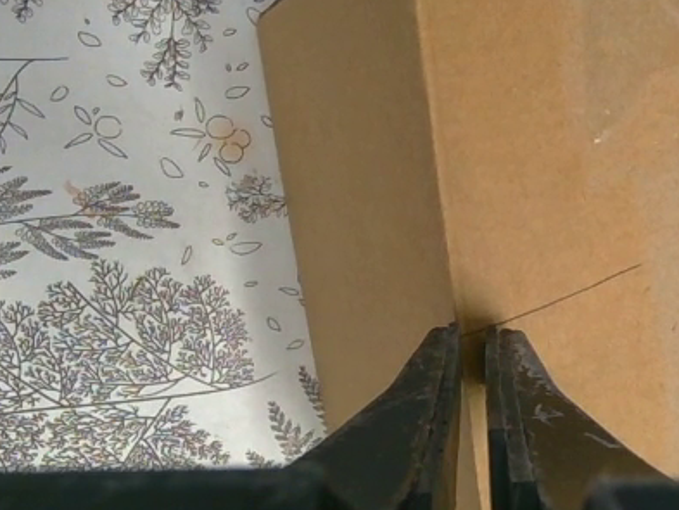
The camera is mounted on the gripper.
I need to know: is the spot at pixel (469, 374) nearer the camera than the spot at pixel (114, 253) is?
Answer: yes
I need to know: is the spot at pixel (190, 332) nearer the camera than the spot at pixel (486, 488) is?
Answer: no
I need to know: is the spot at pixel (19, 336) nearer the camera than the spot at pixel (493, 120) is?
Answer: no
